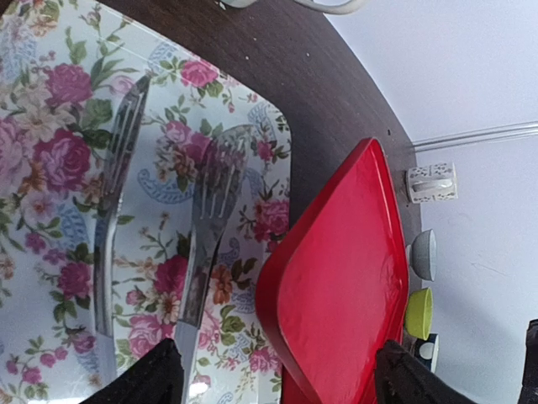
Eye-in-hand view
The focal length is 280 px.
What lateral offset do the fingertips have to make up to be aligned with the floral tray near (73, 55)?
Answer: Approximately 0.107 meters left.
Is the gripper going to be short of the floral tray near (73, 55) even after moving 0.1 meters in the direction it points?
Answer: Nope.
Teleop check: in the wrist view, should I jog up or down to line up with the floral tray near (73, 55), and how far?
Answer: Looks like 0.115 meters up.
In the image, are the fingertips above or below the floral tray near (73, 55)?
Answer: The fingertips appear below the floral tray near (73, 55) in the image.
